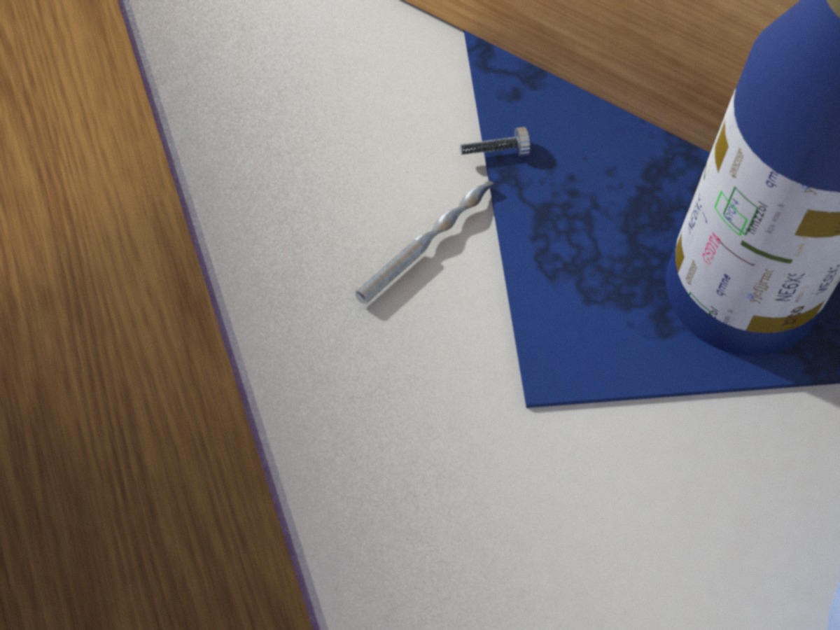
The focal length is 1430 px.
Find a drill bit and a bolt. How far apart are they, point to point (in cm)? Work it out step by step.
Drill bit: pixel (418, 246), depth ≈ 45.2 cm
Bolt: pixel (500, 144), depth ≈ 47.3 cm
Difference in the image plane ≈ 4.4 cm
Depth difference = 47.3 − 45.2 = 2.1 cm
Straight-line distance = √(difference in the image plane² + depth difference²) = √(4.4² + 2.1²) = 4.9 cm
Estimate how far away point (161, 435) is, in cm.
122.0
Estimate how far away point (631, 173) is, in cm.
47.7
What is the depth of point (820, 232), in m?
0.384
